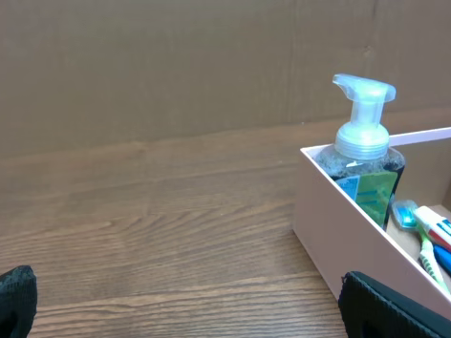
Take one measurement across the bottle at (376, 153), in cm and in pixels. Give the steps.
Real size ≈ 6.4 cm
Endpoints: (334, 144), (404, 159)
Apparent size = √((404 - 334)² + (159 - 144)²) = 72 px
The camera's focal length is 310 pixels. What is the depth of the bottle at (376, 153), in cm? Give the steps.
Depth = focal length × real size / apparent size = 310 × 6.4 / 72 = 27.6 cm
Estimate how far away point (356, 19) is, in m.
0.531
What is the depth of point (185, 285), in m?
0.302
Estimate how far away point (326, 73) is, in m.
0.573
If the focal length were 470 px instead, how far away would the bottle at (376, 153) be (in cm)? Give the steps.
Depth = focal length × real size / apparent size = 470 × 6.4 / 72 = 41.8 cm
